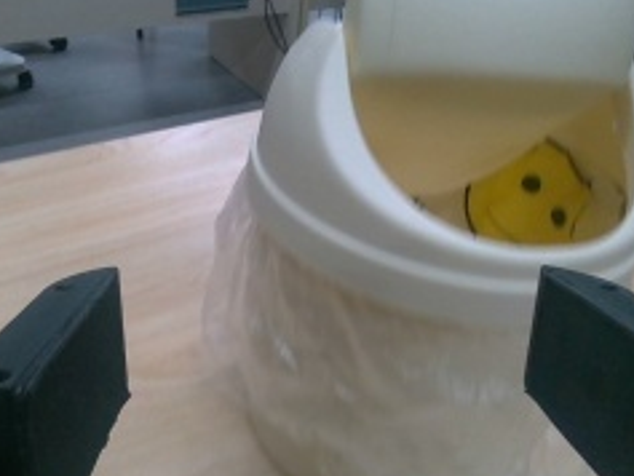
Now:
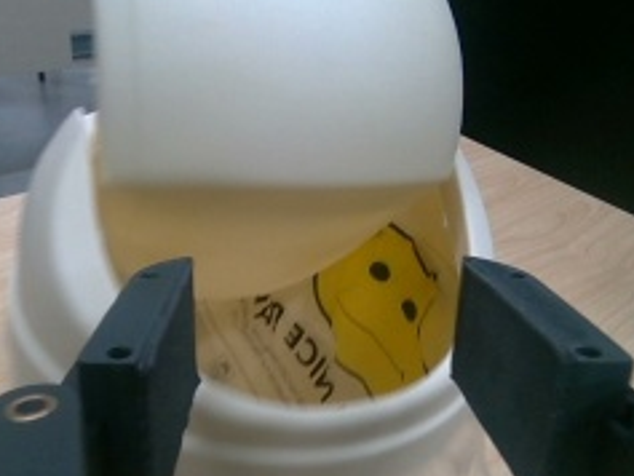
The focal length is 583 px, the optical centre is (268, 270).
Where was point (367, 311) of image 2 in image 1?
[515, 220]
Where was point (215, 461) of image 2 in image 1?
[442, 283]
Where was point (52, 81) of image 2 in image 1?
[148, 38]
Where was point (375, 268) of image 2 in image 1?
[527, 181]
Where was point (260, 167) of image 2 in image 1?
[483, 60]
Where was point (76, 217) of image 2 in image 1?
[337, 97]
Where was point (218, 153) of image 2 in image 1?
[452, 48]
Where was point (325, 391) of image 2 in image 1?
hidden
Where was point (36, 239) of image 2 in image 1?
[296, 117]
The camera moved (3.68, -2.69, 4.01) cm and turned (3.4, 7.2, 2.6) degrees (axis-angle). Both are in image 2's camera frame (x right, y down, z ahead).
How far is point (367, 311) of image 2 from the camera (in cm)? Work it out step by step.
In image 1: (515, 220)
Lens distortion: small
Corrected for the turn = (515, 220) rotated by (-3.4, -7.2, -2.6) degrees = (430, 247)
Parallax in y = 247 - 311 = -64 px
Pixels from centre = 247 - 270 = -23 px
Depth = (focal length * move down - pixels from centre * move ahead) / parallax = (583 * (-2.69) - (-23) * 4.01) / (-64) = (-1568.27 - (-92.23)) / (-64) = -1476.04 / (-64) = 23.1 cm
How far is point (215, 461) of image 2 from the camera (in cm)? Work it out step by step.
In image 1: (442, 283)
Lens distortion: small
Corrected for the turn = (442, 283) rotated by (-3.4, -7.2, -2.6) degrees = (366, 311)
Parallax in x = 366 - 215 = 151 px
Pixels from centre = 366 - 268 = 98 px
Depth = (focal length * move right - pixels from centre * move ahead) / parallax = (583 * 3.68 - 98 * 4.01) / 151 = (2145.44 - 392.98) / 151 = 1752.46 / 151 = 11.6 cm
